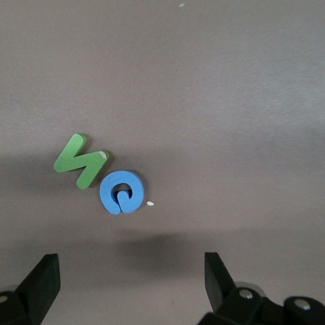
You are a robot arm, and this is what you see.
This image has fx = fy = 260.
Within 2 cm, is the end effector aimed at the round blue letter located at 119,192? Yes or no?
no
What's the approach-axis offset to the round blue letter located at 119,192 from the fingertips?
approx. 1.1 in
